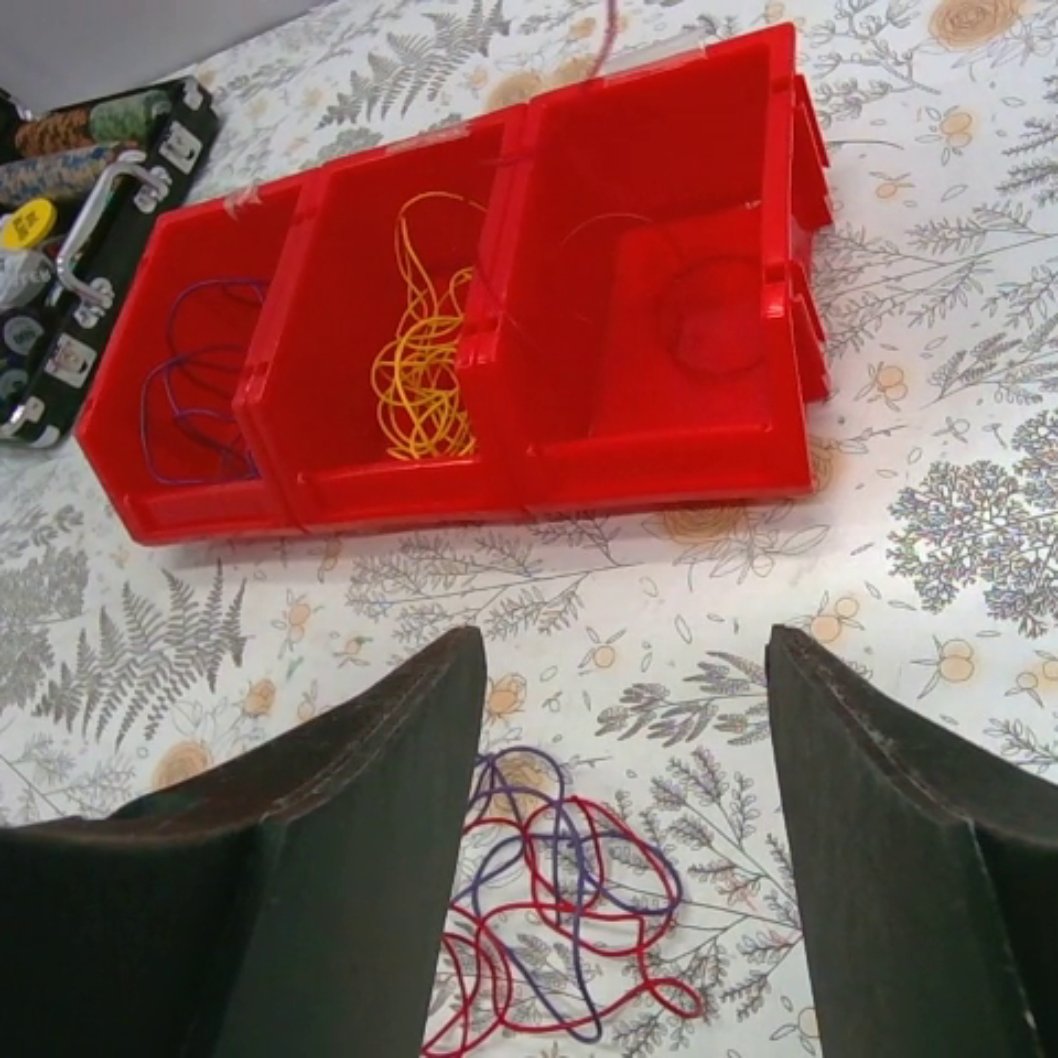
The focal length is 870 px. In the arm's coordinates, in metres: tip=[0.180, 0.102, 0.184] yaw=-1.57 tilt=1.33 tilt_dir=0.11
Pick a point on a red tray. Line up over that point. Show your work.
Red tray: at (785, 133)
Going straight down, the gripper lands at: (839, 792)
Gap right in the picture ≈ 0.019 m, after correcting for the viewing angle (in raw pixels, the point is left of the landing spot)
Gap up in the picture ≈ 0.219 m
Picture right, in the arm's axes = (cos(yaw), sin(yaw)) = (cos(-1.57), sin(-1.57)) = (0.001, -1.000)
Picture up, in the arm's axes = (-sin(yaw), cos(yaw)) = (1.000, 0.001)
Move = gap right * picture right + gap up * picture up = 0.019 * (0.001, -1.000) + 0.219 * (1.000, 0.001) = (0.219, -0.019) m
Goal = tip + move = (0.180, 0.102) + (0.219, -0.019) = (0.399, 0.083) m
Length of the move = sqrt(0.219^2 + (-0.019)^2) = 0.220 m
Lined up before moving (within 0.02 m)? 0.220 >= 0.02, so no
